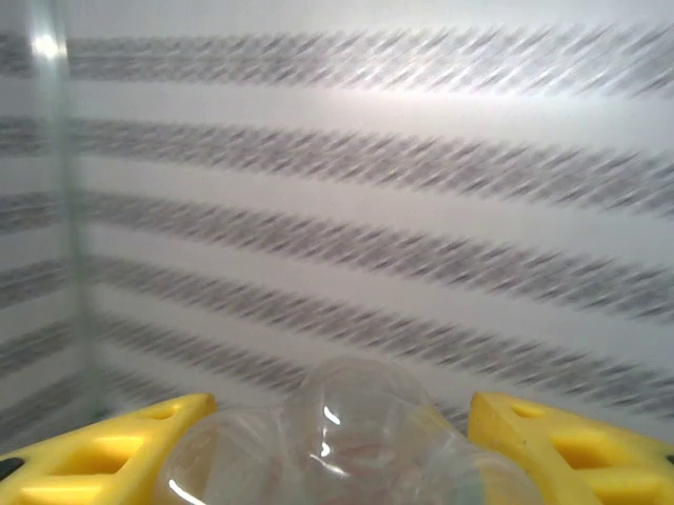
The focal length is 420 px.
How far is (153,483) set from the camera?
0.214 feet

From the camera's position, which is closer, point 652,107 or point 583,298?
point 652,107

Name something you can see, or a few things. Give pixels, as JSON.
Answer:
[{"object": "clear bottle", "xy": [358, 421]}]

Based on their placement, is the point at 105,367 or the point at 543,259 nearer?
the point at 543,259

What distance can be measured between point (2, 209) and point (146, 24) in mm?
408

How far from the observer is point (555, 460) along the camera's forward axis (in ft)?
0.211

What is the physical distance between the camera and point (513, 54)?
508 millimetres

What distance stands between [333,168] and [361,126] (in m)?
0.075

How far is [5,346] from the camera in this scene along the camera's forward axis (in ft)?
2.502

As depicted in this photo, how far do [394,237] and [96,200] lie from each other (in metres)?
0.602

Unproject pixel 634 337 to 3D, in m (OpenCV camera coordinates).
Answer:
(0.388, 0.105, 0.535)

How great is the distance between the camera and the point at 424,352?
64.9 cm

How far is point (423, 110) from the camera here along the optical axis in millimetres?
562

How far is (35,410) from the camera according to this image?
2.744 ft

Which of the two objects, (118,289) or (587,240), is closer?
(587,240)

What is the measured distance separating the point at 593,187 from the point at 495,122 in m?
0.146

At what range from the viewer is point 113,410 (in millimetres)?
947

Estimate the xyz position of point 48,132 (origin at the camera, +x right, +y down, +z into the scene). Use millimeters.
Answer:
(-539, -234, 766)
